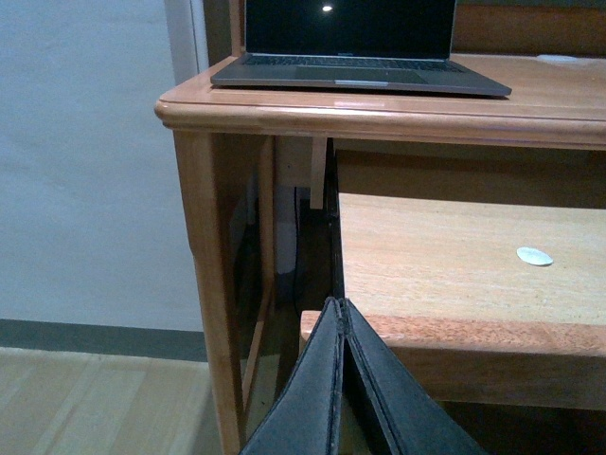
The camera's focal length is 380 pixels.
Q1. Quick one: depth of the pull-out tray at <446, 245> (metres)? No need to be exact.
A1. Around 0.30 m

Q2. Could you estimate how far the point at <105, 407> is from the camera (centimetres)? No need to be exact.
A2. Around 84 cm

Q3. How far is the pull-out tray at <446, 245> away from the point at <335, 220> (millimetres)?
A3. Around 91 mm

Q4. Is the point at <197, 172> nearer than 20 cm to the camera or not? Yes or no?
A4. No

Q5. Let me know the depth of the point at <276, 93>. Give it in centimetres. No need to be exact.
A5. Around 36 cm

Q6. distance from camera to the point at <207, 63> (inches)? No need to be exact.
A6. Around 26 in

